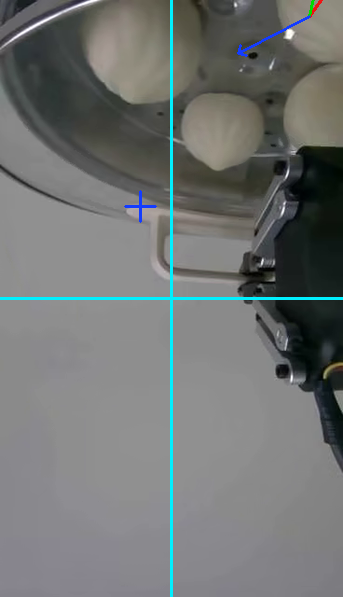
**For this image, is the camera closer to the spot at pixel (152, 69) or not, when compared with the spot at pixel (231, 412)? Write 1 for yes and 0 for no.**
1

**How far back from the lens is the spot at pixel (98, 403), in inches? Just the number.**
20.2

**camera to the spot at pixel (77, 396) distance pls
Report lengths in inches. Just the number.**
19.9

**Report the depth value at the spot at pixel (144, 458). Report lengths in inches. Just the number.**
21.0

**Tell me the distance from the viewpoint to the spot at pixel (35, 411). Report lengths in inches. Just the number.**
19.4

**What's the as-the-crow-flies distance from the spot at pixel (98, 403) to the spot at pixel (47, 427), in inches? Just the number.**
3.5

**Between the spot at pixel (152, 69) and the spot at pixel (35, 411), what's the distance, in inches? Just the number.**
19.4

